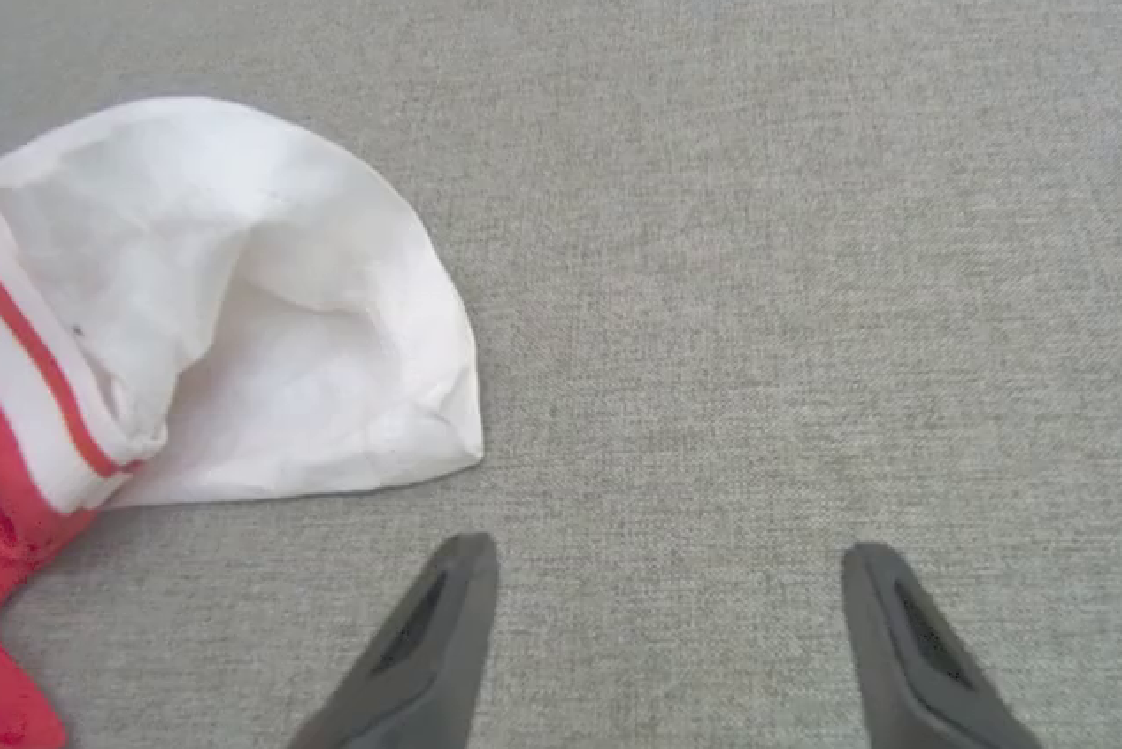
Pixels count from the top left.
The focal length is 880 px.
Measured across, the white sleeve comes to six centimetres.
The estimated depth of the white sleeve from the camera is seventeen centimetres.
